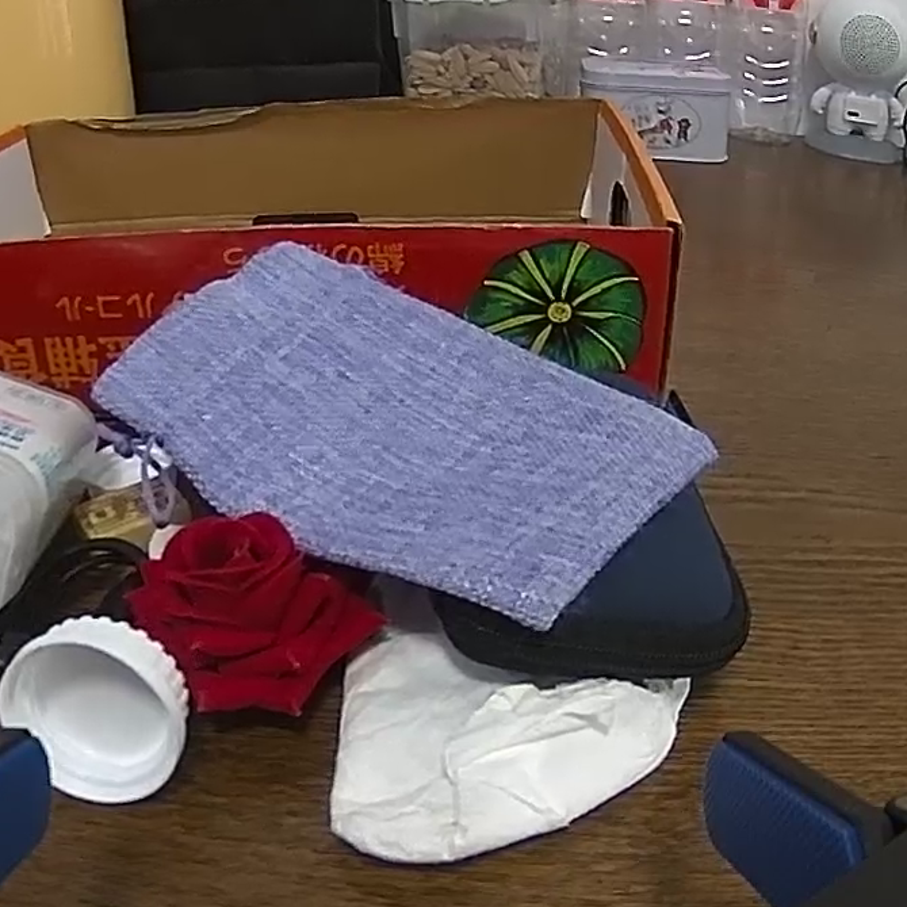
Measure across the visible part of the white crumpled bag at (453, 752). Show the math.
Real size ≈ 6.4 cm
Opposite edges: (338, 729), (629, 789)
Size in pixels = √((629 - 338)² + (789 - 729)²) = 297 px
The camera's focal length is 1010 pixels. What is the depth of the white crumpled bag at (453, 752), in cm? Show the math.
Depth = focal length × real size / size in pixels = 1010 × 6.4 / 297 = 21.8 cm
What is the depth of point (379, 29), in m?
0.660
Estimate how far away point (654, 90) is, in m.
0.627
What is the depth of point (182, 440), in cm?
25.1
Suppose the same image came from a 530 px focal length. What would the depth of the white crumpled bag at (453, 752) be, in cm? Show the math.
Depth = focal length × real size / size in pixels = 530 × 6.4 / 297 = 11.4 cm
